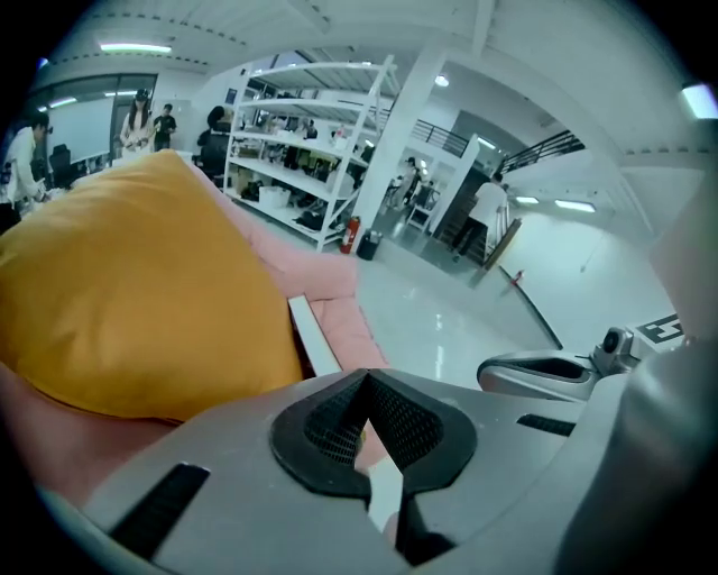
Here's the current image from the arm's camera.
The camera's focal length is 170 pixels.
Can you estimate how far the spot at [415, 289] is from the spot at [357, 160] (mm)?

That's roughly 1482 millimeters.

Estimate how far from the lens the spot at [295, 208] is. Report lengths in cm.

199.1 centimeters.

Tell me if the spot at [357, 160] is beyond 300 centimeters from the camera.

No.

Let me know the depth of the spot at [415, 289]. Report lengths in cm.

Close to 191.2 centimeters.

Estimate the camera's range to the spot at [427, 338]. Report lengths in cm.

139.3 centimeters or so.

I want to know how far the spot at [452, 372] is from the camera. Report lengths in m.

It's roughly 1.207 meters from the lens.

